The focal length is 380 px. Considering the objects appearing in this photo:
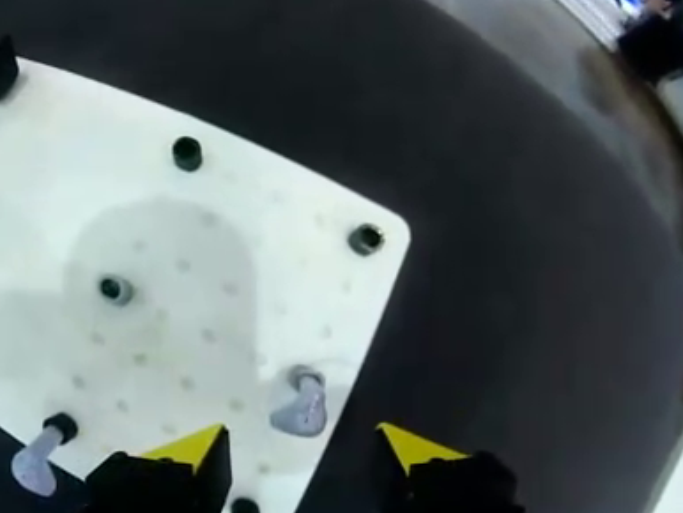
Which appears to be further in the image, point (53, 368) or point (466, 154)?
point (466, 154)

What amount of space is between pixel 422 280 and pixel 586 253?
0.13 meters

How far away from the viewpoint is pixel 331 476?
13.8 centimetres

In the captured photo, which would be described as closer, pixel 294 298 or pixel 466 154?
pixel 294 298

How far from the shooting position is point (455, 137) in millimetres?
188

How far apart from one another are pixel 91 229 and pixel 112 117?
0.05m

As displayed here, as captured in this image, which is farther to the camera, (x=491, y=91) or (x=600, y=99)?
(x=600, y=99)

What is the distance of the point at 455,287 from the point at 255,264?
0.302 feet

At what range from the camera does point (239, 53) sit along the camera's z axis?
0.16 meters

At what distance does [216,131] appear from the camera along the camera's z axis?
5.76 inches

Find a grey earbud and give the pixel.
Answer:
[299,405]

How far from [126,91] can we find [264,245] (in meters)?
0.10

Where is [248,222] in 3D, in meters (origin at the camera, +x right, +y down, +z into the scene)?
(-0.036, -0.014, 0.142)

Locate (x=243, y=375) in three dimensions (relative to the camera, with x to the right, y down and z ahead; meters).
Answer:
(-0.036, 0.044, 0.130)

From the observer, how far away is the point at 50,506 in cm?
9.7

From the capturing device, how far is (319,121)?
16.7cm

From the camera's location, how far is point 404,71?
0.617ft

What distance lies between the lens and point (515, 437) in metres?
0.17
